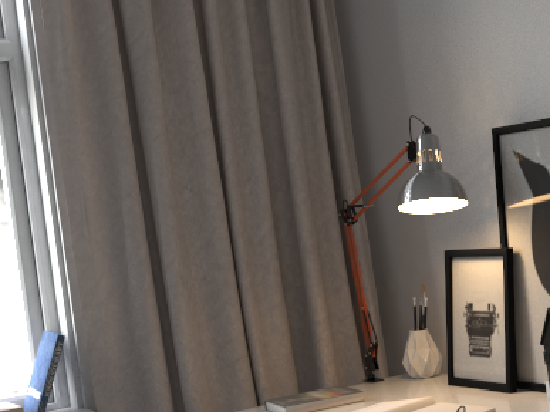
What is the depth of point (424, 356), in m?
3.260
